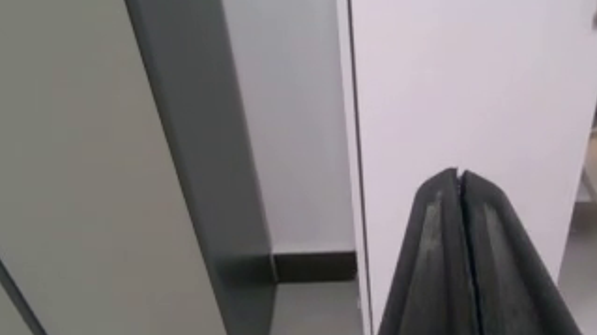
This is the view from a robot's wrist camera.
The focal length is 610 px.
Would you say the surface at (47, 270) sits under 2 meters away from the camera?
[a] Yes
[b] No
[a]
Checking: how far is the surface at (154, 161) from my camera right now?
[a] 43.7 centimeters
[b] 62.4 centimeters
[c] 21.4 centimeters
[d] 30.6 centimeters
[b]
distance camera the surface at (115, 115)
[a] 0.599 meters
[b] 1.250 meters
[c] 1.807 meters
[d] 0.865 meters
[a]
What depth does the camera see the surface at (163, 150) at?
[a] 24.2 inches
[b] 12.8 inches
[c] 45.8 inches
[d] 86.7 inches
[a]
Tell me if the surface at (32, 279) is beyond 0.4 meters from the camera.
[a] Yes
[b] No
[a]
